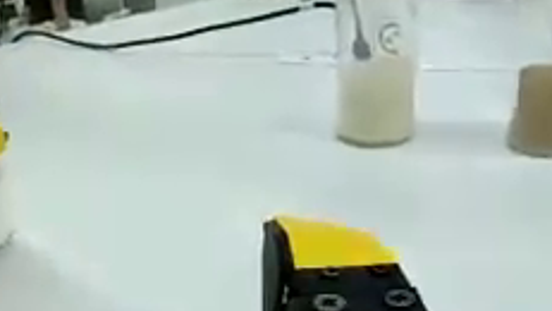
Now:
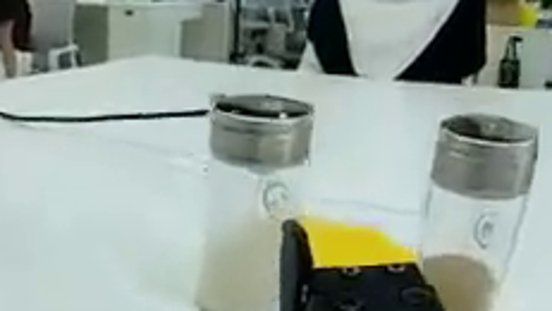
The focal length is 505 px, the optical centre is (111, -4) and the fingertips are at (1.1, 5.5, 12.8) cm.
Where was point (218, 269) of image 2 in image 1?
[356, 97]
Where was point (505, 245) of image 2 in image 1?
out of view
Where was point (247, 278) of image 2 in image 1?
[382, 101]
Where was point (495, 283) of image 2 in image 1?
out of view
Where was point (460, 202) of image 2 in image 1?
[541, 10]
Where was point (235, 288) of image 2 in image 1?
[375, 119]
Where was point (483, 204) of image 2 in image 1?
out of view
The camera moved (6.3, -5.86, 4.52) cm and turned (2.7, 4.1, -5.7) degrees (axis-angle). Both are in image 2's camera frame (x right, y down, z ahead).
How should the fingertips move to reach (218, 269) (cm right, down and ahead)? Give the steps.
Same point in image 1: (356, 97)
Lens distortion: too large to triangulate
Depth by eye ≈ 23.8 cm
Right of the camera ≈ 5.7 cm
Down from the camera ≈ 14.6 cm
Offset = (right, down, depth) - fingertips = (5.7, 14.6, 23.8) - (1.1, 5.5, 12.8) = (4.6, 9.1, 11.0) cm
Would closing now pinch that exact spot? no
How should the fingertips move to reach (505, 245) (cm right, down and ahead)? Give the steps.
Same point in image 1: out of view, so can't triangulate
Depth by eye ≈ 15.5 cm
Right of the camera ≈ 17.9 cm
Down from the camera ≈ 11.3 cm
Offset = (right, down, depth) - fingertips = (17.9, 11.3, 15.5) - (1.1, 5.5, 12.8) = (16.8, 5.8, 2.7) cm
Would closing now pinch that exact spot? no
